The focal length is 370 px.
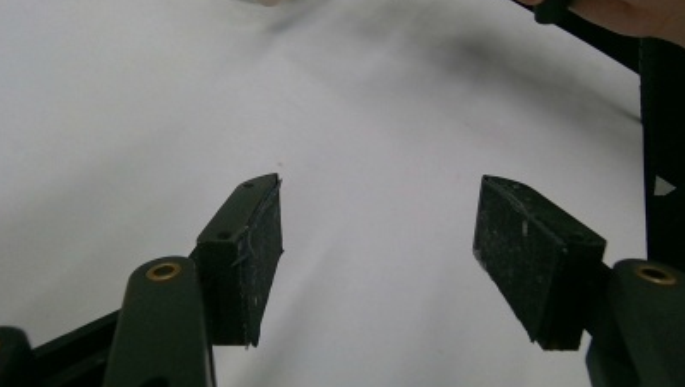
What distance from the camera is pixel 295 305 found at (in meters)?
0.167

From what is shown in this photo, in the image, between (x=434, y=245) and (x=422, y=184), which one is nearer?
(x=434, y=245)

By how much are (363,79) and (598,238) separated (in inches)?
8.53

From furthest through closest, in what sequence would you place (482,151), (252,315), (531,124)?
1. (531,124)
2. (482,151)
3. (252,315)

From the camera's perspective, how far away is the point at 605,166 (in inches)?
11.49

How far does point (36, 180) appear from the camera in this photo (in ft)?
0.535

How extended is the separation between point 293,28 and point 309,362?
227 millimetres

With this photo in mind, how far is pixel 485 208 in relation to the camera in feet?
0.333

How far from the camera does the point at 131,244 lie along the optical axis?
6.31 inches

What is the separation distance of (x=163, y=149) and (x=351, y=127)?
0.360 feet

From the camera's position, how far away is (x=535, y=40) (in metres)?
0.369

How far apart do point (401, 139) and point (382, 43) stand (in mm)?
98

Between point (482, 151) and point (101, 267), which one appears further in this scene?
point (482, 151)

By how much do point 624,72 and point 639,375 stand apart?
448mm

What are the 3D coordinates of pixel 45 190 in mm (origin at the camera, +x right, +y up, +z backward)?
(-130, 1, -162)

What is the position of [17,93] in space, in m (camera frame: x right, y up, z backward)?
(-0.160, 0.050, -0.183)

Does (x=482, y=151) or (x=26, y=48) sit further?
(x=482, y=151)

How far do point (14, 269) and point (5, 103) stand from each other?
8.8cm

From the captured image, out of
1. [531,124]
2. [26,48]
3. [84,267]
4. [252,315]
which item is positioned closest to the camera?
[252,315]

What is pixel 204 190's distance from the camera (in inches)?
7.23

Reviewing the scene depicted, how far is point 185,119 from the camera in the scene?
0.669 feet

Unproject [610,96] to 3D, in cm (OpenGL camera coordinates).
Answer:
(25.6, 9.2, -35.2)

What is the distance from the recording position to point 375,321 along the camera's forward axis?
0.173 meters
